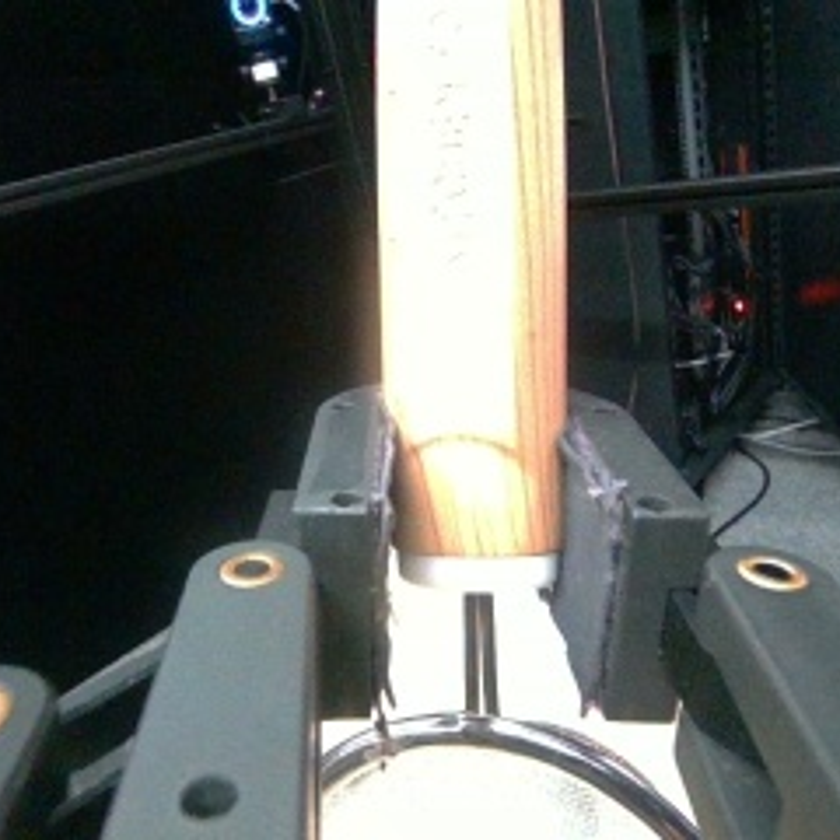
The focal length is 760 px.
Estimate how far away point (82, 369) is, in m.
1.124
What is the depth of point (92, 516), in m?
1.150
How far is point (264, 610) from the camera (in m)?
0.065
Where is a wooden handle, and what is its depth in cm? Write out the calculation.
Location: (470, 166)
Opposite edges: (383, 280), (565, 280)
Size in pixels = 565 − 383 = 182 px
Real size ≈ 2.3 cm
Depth = focal length × real size ÷ size in pixels = 760 × 2.3 ÷ 182 = 9.6 cm
